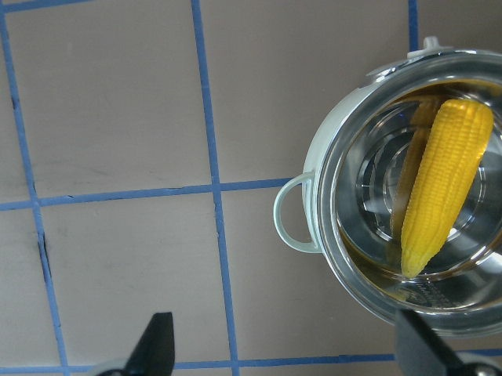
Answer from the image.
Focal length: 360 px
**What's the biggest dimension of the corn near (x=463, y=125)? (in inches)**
7.0 inches

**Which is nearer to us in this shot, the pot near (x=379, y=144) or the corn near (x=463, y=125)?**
The corn

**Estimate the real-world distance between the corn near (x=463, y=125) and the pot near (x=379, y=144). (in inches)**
3.2 inches

